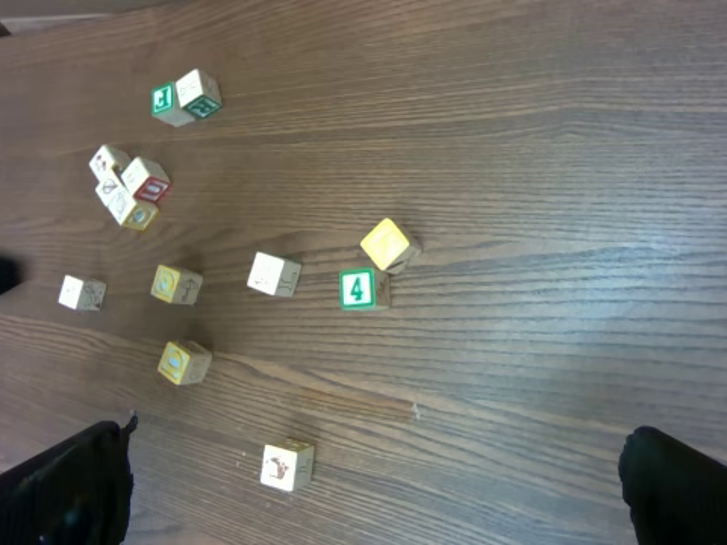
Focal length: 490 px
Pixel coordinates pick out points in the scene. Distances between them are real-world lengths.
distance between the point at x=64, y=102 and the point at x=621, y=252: 65.6 cm
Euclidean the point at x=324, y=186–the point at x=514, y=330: 20.5 cm
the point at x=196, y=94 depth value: 48.0 cm
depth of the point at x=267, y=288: 41.6 cm
